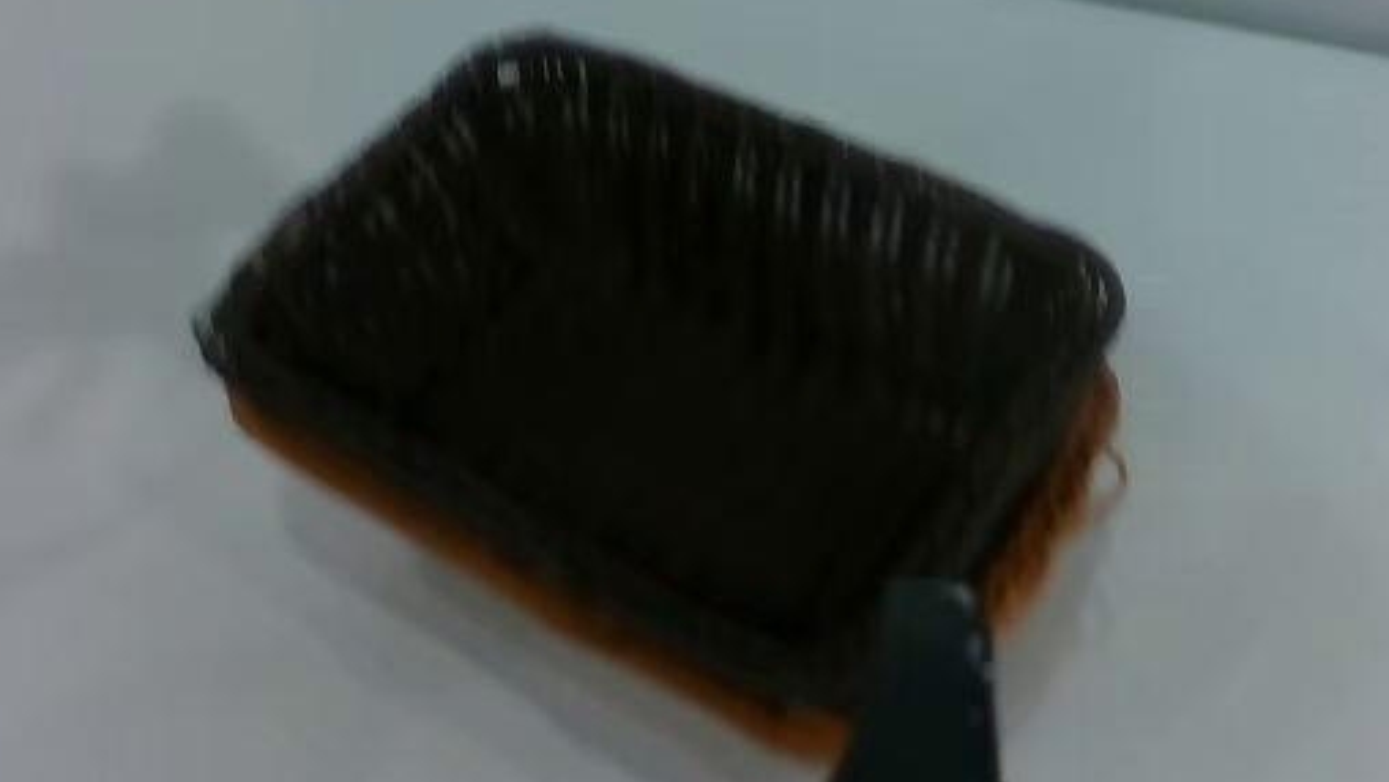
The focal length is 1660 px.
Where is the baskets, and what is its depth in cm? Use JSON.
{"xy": [652, 362], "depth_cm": 70.2}
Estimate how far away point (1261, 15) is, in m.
0.869
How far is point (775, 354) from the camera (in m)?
0.701
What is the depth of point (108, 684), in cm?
65.1
